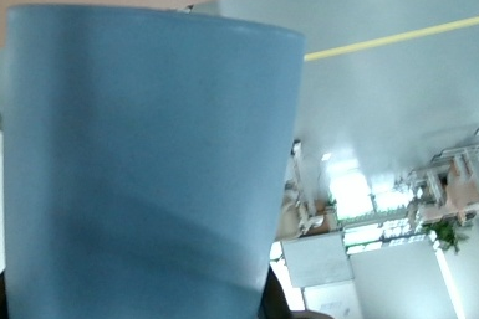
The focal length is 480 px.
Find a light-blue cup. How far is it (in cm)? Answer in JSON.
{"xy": [144, 212], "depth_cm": 10.4}
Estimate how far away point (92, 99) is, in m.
0.101
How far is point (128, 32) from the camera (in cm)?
9.8
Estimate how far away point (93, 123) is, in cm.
10.1
